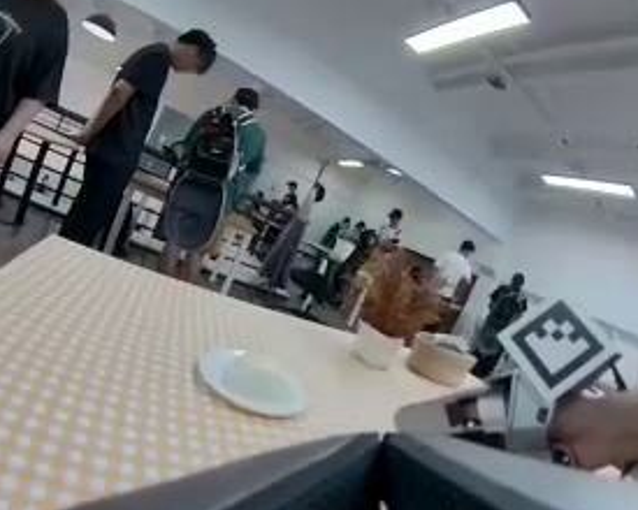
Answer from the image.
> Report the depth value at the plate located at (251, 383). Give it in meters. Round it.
0.46
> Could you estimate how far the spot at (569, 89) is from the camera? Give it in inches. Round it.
111
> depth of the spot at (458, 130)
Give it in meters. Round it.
4.41
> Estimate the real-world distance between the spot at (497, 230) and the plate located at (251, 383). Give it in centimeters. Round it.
569
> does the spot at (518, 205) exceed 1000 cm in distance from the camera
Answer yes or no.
No.
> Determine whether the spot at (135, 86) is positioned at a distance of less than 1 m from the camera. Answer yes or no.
No.
